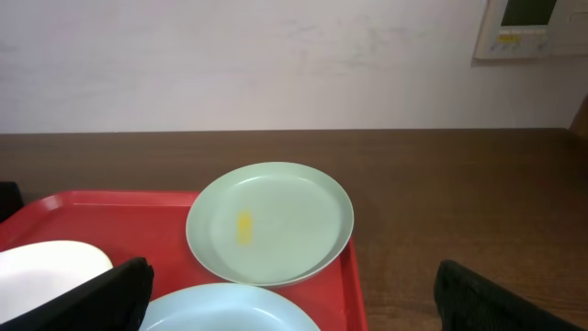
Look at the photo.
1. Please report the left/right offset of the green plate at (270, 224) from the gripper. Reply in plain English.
Measured sideways from the fingers, the position of the green plate is 2.6 centimetres left.
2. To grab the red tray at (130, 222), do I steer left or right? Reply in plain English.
The red tray lies to the gripper's left.
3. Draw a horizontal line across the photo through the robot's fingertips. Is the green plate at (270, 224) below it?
No.
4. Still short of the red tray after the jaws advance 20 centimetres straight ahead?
Yes.
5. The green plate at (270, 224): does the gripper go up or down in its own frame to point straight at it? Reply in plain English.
For pointing at the green plate at (270, 224), the required vertical shift in the gripper frame is down.
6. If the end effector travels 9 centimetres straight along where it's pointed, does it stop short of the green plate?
Yes.
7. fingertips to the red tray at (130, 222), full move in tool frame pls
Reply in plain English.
Using the gripper's own axes, the move from the fingertips to the red tray at (130, 222) is 20.4 centimetres left, 14.9 centimetres down and 23.6 centimetres forward.
